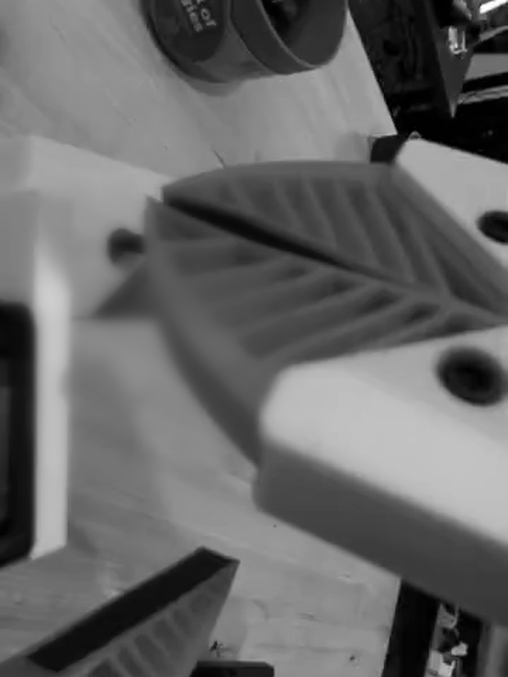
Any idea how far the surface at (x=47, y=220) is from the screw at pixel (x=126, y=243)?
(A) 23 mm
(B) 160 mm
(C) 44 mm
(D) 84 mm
A
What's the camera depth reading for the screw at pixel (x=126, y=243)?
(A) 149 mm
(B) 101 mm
B
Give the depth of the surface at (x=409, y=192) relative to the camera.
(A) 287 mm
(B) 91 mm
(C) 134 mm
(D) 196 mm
C
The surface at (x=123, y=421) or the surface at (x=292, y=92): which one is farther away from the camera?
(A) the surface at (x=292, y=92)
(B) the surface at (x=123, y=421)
A
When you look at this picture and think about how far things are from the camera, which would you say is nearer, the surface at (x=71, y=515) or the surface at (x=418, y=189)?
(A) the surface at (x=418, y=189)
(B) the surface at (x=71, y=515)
A
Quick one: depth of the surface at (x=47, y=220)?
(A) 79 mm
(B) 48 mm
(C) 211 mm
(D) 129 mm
A
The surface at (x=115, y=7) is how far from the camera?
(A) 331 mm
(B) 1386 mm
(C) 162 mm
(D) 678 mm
A
